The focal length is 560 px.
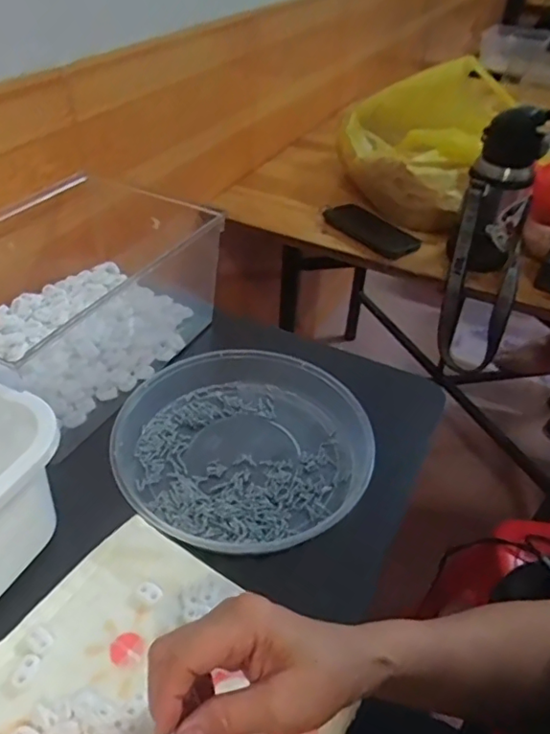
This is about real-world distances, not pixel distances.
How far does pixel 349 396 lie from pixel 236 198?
567mm

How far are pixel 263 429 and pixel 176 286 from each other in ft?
0.808

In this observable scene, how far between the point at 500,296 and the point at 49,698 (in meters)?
0.739

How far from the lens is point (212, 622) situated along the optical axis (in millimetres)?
304

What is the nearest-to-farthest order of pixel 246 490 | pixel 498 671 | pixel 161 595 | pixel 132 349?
pixel 498 671 → pixel 161 595 → pixel 246 490 → pixel 132 349

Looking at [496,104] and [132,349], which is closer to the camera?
[132,349]

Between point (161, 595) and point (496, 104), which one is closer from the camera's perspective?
point (161, 595)

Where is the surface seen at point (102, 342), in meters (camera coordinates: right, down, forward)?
(-0.193, -0.027, 0.622)

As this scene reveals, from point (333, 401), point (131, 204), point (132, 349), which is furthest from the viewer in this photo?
point (131, 204)

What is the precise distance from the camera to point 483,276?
841 mm

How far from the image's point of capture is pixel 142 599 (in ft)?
1.394

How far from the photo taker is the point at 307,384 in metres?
0.598

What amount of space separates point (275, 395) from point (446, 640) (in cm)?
30.7

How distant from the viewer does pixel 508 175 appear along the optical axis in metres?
0.750

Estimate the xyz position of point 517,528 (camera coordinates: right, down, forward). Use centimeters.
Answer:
(35.6, 23.7, 81.8)

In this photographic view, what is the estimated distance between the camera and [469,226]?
2.633 feet

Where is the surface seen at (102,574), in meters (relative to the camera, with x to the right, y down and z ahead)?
(-0.136, 0.163, 0.439)

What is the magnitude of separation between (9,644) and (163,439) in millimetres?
212

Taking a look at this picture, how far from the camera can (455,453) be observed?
1.658 meters

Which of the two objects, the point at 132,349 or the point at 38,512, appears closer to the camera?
the point at 38,512

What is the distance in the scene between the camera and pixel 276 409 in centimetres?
59.2

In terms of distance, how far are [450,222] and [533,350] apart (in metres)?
0.840

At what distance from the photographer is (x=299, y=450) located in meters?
0.550
